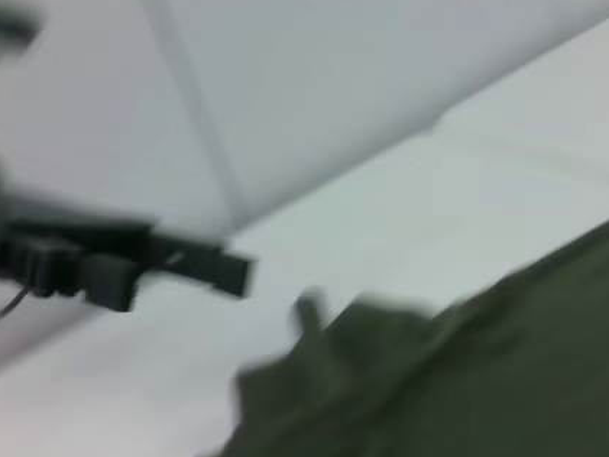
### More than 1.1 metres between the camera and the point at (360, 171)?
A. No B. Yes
A

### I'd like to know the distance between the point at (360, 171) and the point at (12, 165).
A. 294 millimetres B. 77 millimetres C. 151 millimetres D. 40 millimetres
A

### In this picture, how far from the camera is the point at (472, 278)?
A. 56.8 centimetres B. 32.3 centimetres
A

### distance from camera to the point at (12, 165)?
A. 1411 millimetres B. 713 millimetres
B

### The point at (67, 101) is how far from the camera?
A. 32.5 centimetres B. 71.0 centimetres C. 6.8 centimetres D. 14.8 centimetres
B

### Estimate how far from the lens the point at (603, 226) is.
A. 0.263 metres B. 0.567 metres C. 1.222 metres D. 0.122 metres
B

